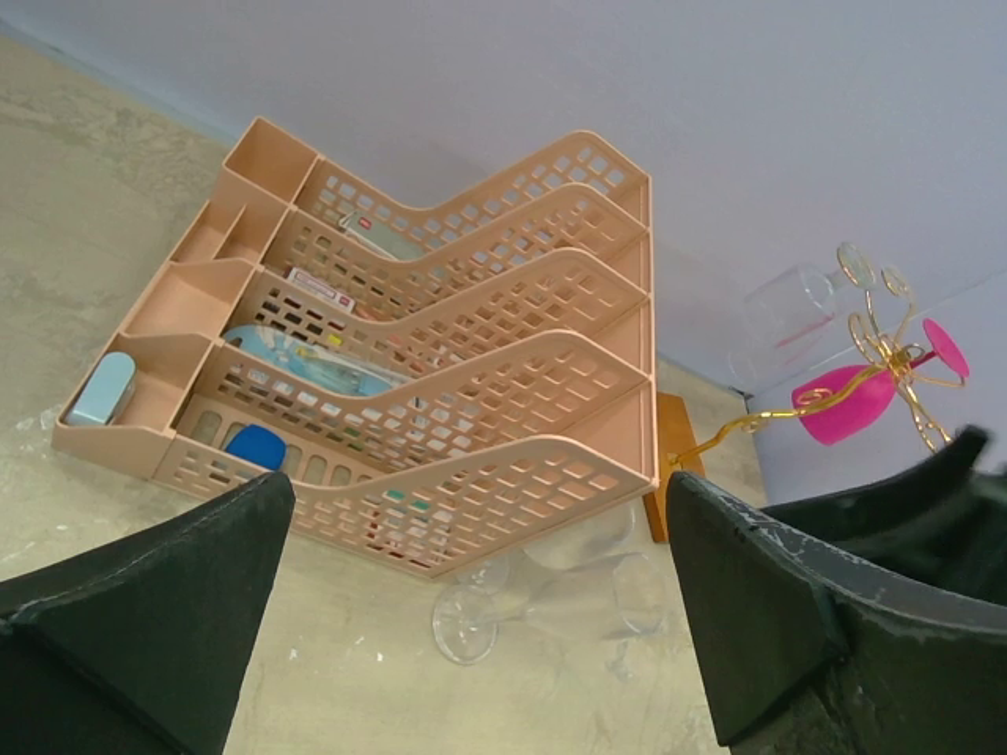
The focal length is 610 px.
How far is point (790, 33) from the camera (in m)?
0.569
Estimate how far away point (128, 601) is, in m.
0.083
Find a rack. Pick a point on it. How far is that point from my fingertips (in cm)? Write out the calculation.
Where the fingertips would meet: at (477, 486), depth ≈ 14.8 cm
Rack: at (515, 323), depth ≈ 50.6 cm
Ahead = object depth − fingertip depth = 50.6 − 14.8 = 35.8 cm
Right of the fingertips ≈ 1.1 cm
Down from the fingertips ≈ -7.4 cm
Distance = √(ahead² + right² + down²) = √(35.8² + 1.1² + (-7.4)²) = 36.6 cm
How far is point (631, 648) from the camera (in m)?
0.663
